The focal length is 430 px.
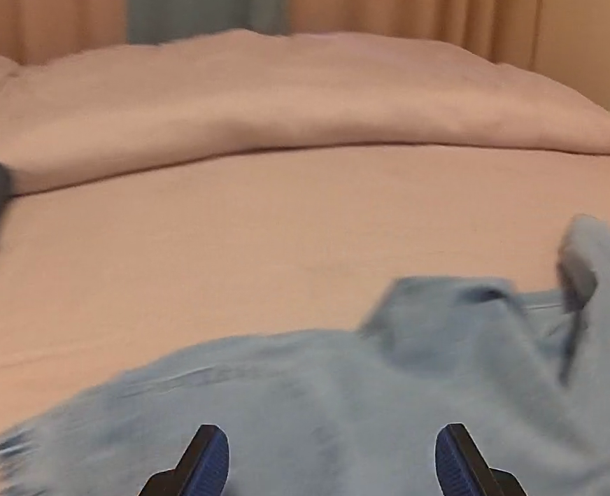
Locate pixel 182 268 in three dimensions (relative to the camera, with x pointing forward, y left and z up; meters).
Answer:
(0.355, 0.103, -0.016)

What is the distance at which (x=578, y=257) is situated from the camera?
329 mm

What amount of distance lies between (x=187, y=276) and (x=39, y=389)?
15.2 cm

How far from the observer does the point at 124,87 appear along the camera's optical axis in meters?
0.715

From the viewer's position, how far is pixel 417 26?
1.249 m

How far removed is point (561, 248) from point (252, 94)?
42.6 centimetres

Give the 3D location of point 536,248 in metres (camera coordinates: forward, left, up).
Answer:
(0.402, -0.237, 0.006)

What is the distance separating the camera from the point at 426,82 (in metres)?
0.659

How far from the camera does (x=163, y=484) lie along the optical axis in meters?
0.080

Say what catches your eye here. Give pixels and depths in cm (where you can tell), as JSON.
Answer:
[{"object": "bed", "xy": [268, 233], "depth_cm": 40.5}, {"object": "folded pink duvet", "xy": [310, 100], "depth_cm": 56.8}, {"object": "light blue pants", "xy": [338, 415]}]

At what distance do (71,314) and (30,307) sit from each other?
45mm

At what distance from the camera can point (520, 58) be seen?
1.299 meters

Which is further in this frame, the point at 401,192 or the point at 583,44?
the point at 583,44

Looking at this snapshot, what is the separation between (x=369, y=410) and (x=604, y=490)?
13.7 cm

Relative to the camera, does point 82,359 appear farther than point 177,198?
No

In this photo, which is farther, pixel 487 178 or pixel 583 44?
pixel 583 44

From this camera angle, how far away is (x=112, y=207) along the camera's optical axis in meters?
0.453

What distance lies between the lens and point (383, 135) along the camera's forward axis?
0.596 m
